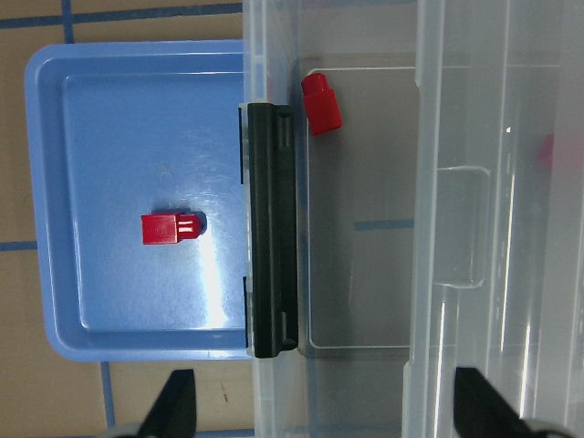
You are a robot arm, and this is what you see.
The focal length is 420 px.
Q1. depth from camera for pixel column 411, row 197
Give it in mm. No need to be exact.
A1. 460 mm.

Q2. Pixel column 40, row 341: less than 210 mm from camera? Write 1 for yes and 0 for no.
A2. 0

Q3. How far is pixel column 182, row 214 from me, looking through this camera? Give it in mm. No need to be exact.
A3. 448 mm.

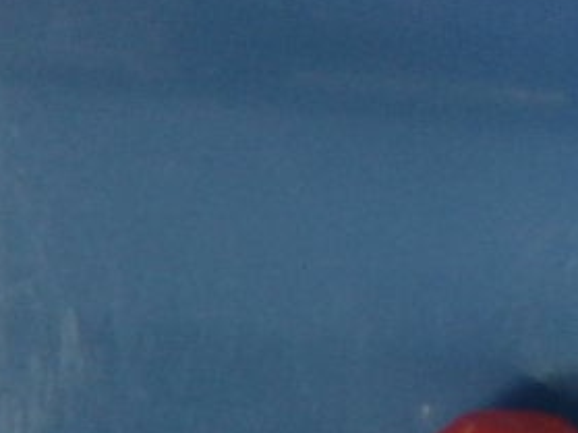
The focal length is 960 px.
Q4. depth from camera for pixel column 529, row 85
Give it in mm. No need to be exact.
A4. 159 mm.

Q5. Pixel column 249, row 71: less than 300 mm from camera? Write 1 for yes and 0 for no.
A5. 1

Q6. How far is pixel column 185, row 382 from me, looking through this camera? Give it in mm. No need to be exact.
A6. 166 mm.

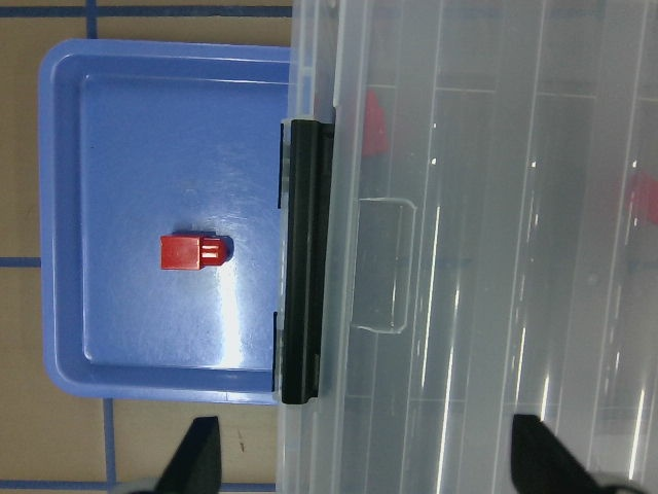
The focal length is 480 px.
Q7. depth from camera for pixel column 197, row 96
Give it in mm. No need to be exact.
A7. 453 mm.

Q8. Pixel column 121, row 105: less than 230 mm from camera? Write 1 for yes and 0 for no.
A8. 0

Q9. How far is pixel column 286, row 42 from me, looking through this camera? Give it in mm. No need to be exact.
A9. 450 mm.

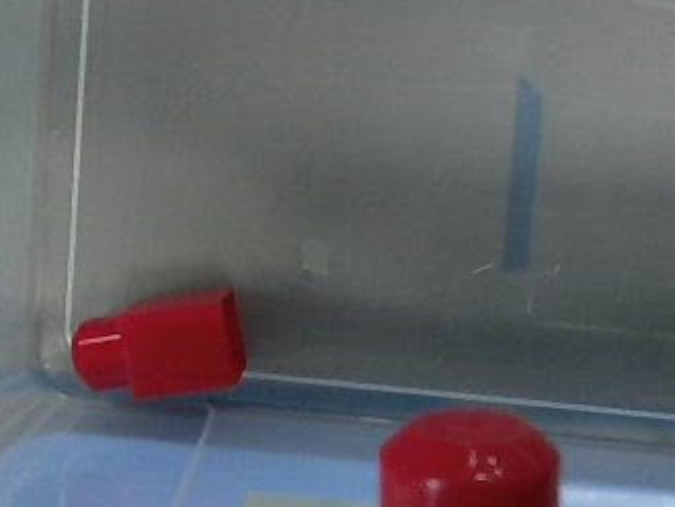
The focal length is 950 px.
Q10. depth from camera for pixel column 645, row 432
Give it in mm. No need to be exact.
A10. 362 mm.

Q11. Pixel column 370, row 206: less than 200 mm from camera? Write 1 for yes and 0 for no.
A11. 0

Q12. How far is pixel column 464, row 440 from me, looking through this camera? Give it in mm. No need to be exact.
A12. 144 mm.

